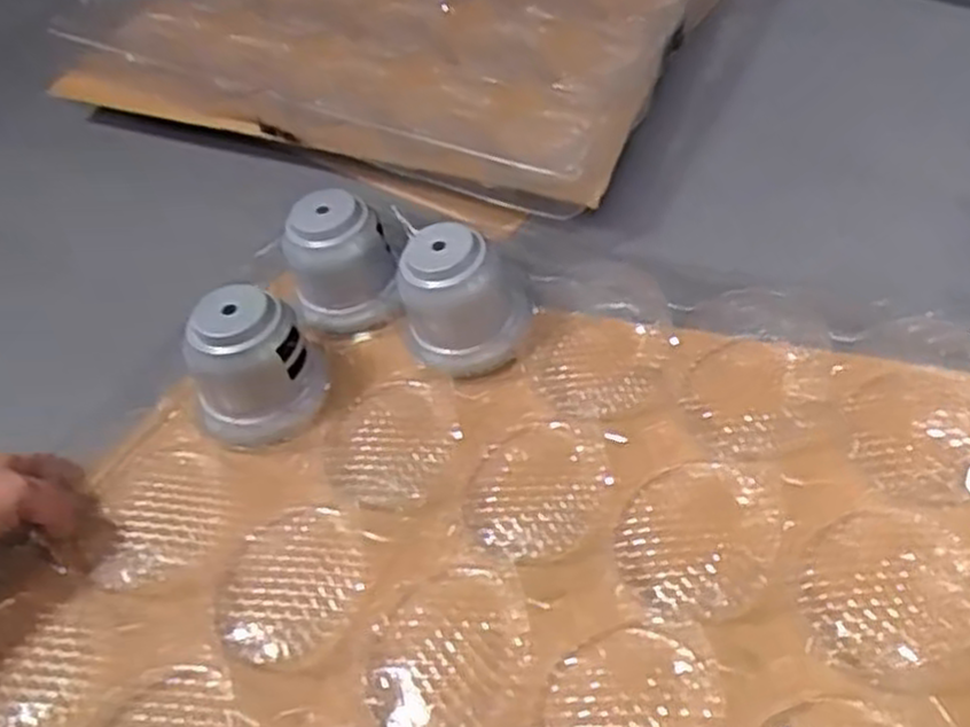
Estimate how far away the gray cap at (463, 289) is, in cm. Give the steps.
Edges: (457, 221), (457, 377)
True size ≈ 10.6 cm
Apparent size = 377 − 221 = 156 px
Focal length ≈ 860 px
Depth = focal length × true size / apparent size = 860 × 10.6 / 156 = 58.4 cm
